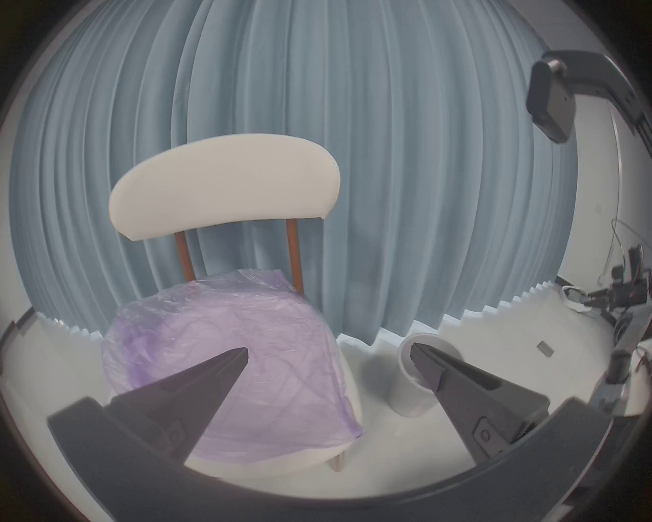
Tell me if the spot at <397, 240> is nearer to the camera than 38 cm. No
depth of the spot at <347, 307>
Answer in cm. 74.5
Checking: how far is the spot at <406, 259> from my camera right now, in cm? 64.0
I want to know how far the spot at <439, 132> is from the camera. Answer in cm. 42.4
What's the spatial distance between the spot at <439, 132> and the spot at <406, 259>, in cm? 46.5
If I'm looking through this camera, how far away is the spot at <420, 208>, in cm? 54.8
